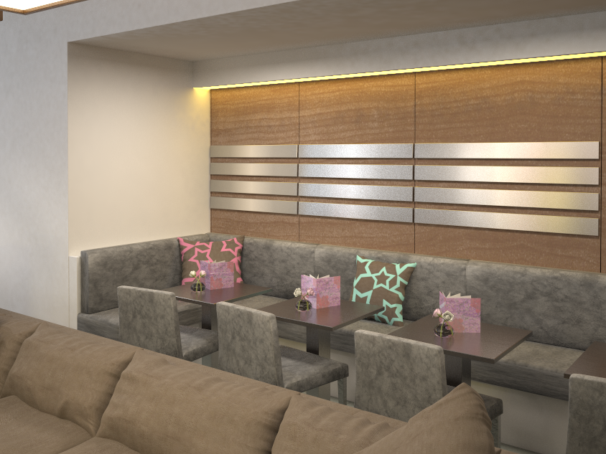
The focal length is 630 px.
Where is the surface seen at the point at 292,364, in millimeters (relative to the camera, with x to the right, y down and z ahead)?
(-51, 651, 3100)

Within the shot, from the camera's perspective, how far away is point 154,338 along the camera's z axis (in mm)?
3357

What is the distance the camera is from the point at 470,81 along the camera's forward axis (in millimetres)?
3720

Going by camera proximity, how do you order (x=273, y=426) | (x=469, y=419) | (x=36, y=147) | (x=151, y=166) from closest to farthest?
1. (x=469, y=419)
2. (x=273, y=426)
3. (x=36, y=147)
4. (x=151, y=166)

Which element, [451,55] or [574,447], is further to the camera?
[451,55]

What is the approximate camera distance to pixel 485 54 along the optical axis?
3.46 meters

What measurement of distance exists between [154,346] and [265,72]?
2049mm

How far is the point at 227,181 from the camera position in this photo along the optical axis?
4.92m

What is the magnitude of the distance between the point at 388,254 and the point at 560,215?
1.02m

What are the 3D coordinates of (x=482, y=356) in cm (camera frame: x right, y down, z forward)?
(72, 52, 262)

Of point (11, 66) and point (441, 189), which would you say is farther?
point (11, 66)

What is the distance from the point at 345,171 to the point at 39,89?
2.11 m

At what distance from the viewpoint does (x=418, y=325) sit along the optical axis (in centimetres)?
308

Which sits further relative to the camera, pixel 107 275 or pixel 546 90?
pixel 107 275

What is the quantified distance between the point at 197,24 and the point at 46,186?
1.60m

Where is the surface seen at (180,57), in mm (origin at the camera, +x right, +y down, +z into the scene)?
(-905, -1248, 4575)

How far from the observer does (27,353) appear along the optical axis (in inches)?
111

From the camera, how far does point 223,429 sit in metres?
2.15

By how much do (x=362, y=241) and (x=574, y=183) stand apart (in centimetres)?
139

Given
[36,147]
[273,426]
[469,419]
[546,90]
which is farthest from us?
[36,147]

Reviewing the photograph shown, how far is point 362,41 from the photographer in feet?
12.8

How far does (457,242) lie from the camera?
3879 millimetres

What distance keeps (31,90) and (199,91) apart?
4.06 ft
